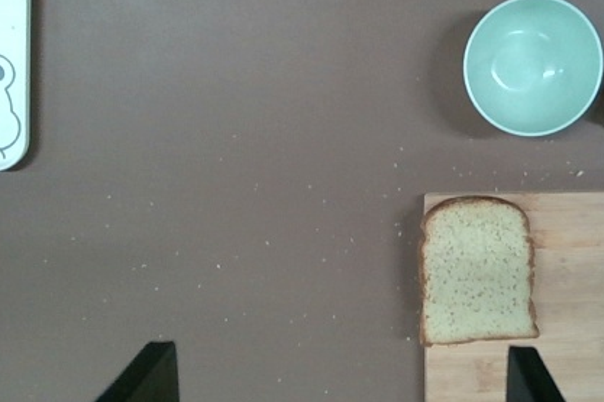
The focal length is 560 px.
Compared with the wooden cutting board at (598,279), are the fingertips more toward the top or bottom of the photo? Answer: bottom
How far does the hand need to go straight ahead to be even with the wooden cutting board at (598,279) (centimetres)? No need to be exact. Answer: about 37 centimeters
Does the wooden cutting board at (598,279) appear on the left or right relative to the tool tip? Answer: right
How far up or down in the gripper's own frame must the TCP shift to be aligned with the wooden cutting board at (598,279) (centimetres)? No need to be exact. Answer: 10 centimeters down
